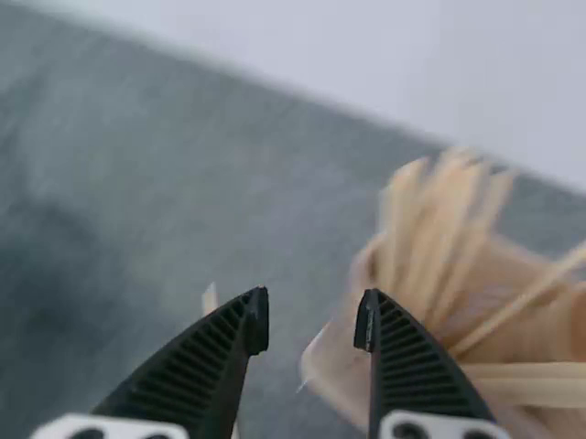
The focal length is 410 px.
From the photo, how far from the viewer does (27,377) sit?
26.9 centimetres

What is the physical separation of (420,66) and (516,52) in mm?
91

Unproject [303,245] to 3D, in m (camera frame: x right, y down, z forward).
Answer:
(0.001, 0.022, 0.361)

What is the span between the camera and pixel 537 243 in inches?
17.18

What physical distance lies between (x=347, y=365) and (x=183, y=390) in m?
0.171

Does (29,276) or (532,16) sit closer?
(29,276)

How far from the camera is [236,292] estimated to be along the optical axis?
1.074 feet

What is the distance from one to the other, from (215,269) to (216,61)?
26.7 centimetres

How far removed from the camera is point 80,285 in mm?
308

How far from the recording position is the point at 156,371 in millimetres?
86

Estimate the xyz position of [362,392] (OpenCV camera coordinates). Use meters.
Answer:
(0.036, 0.105, 0.251)

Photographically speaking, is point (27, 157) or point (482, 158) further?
point (482, 158)

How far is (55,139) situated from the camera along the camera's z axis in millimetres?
378

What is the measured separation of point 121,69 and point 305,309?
0.329m

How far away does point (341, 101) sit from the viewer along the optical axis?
0.484 m

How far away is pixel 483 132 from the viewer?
0.477 meters

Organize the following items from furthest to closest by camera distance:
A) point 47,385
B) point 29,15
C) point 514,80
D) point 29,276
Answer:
point 29,15 > point 514,80 > point 29,276 > point 47,385
